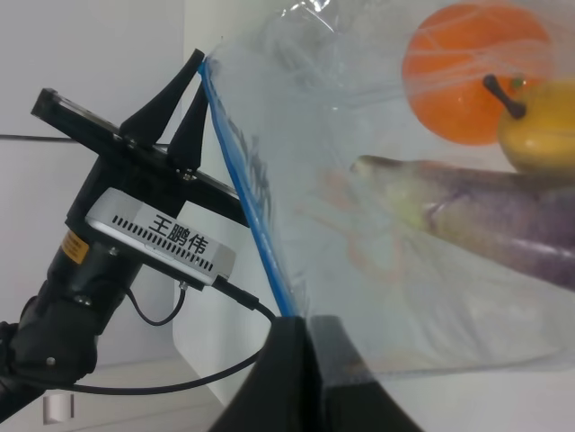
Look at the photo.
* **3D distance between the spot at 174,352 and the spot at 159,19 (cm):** 56.9
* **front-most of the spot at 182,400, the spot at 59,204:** spot at 59,204
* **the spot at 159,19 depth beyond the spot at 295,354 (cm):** 75.5
